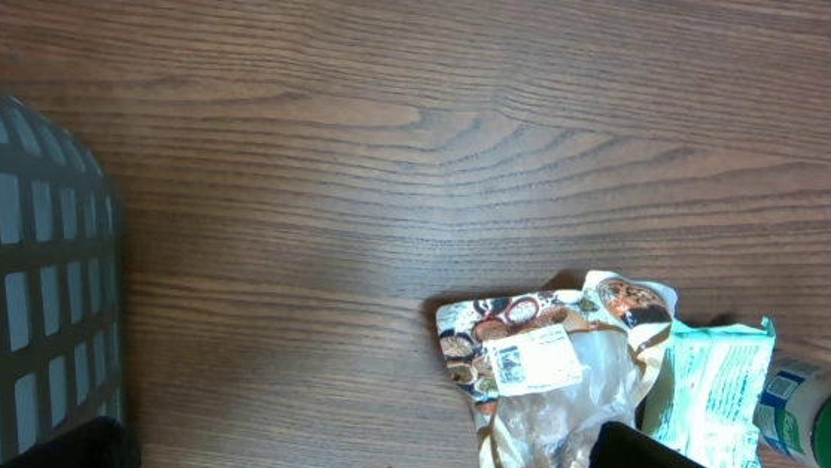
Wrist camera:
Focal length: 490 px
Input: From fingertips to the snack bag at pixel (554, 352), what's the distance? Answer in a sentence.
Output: The snack bag at pixel (554, 352) lies roughly 0.224 m from the fingertips.
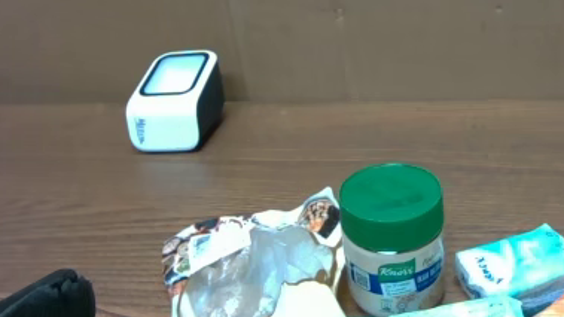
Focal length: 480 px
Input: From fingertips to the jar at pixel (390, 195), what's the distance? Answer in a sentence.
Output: The jar at pixel (390, 195) lies roughly 0.206 m from the fingertips.
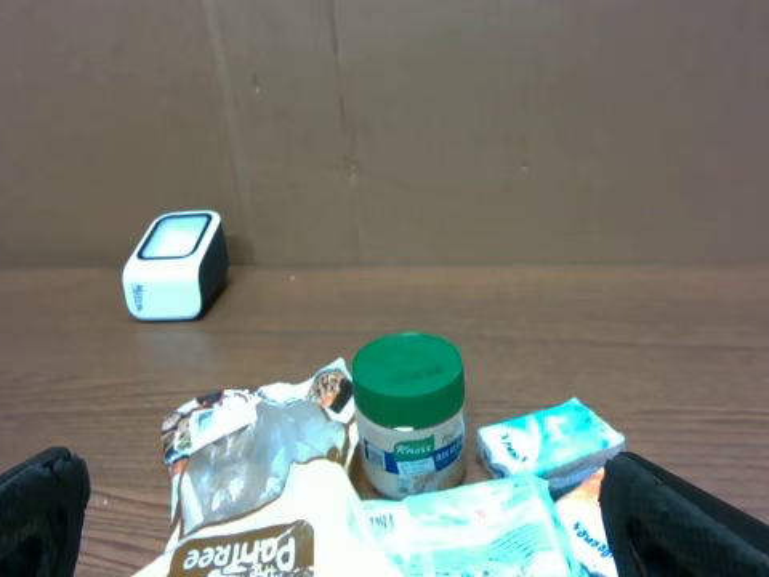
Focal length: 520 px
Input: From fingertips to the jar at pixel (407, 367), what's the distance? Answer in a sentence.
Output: The jar at pixel (407, 367) lies roughly 0.207 m from the fingertips.
